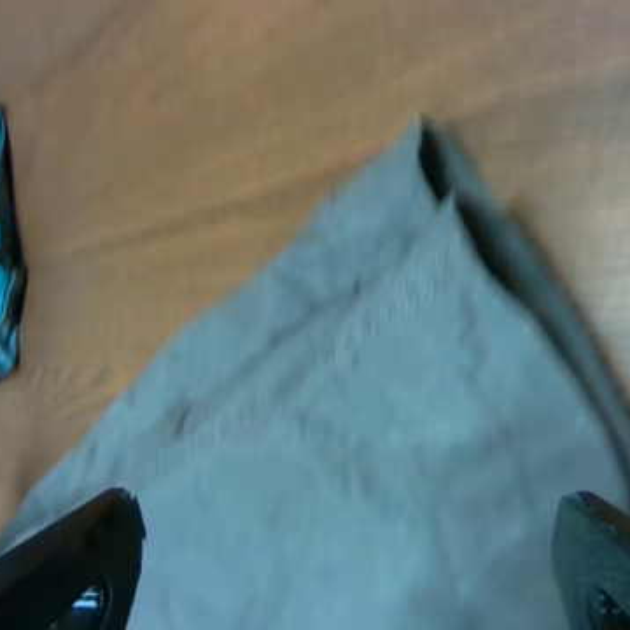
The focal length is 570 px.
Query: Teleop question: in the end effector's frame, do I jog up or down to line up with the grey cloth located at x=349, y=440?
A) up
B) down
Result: B
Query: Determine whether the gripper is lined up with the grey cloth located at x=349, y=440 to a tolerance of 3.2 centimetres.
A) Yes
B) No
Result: B
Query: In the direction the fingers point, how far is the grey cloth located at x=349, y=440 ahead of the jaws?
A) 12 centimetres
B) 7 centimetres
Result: A
